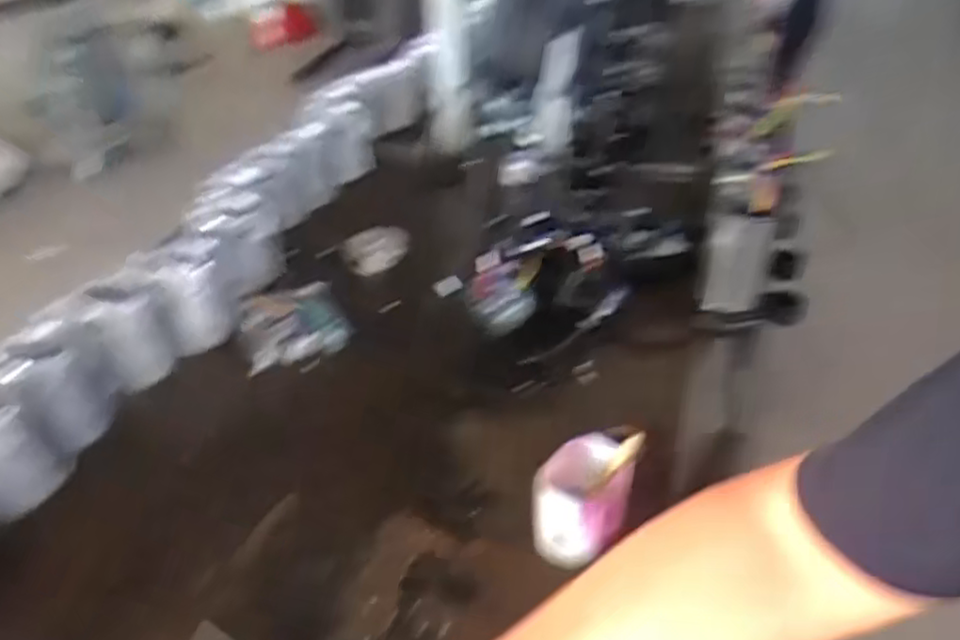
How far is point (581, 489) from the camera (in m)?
0.70
